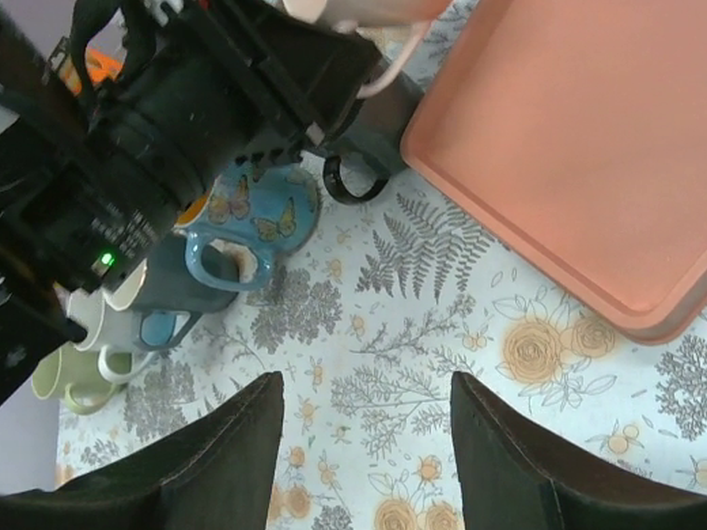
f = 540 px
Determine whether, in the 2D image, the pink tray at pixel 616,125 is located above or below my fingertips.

In the 2D image, the pink tray at pixel 616,125 is above the fingertips.

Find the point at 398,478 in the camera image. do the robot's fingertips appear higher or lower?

In the camera image, the robot's fingertips appear higher than the point at 398,478.

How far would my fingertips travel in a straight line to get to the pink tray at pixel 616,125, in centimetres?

The gap is 27.0 cm.

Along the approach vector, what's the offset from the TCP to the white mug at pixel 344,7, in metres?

Approximately 0.229 m.

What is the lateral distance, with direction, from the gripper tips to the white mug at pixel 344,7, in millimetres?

Best guess: 14 mm left.

